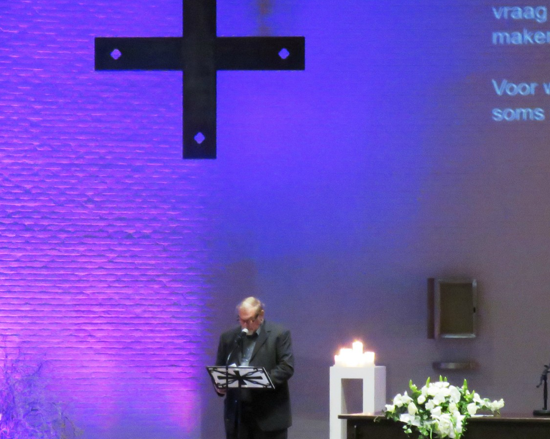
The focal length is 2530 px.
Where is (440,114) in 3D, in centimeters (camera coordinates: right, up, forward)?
(127, 81, 1941)

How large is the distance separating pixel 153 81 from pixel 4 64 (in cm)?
117

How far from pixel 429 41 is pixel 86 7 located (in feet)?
8.84

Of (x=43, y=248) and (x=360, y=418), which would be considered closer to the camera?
(x=360, y=418)

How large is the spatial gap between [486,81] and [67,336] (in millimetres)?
3788

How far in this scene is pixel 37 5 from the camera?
19.8 meters

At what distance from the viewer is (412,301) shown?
63.6ft

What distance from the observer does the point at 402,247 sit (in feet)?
63.7

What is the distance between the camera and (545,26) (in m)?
19.1

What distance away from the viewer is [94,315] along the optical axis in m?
19.6

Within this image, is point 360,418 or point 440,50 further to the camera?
point 440,50

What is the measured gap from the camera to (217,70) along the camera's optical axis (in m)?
18.7

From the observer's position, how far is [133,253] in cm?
1965

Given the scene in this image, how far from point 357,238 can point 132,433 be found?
7.59ft

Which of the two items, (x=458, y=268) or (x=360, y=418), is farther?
(x=458, y=268)

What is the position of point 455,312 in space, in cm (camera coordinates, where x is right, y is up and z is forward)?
(136, -70, 1899)

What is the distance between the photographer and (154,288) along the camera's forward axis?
19.6m

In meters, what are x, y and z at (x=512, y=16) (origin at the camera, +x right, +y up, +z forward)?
(1.81, 1.54, 19.22)

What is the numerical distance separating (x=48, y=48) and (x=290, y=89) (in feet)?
6.27

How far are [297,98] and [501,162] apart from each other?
5.55ft

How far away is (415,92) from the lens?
63.9ft
